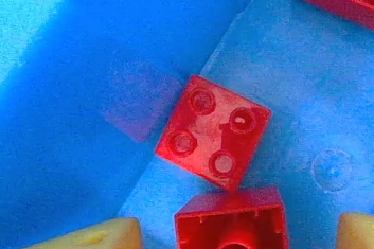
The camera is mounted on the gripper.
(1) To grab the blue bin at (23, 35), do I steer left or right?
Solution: left
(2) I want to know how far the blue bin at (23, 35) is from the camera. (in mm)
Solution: 58 mm
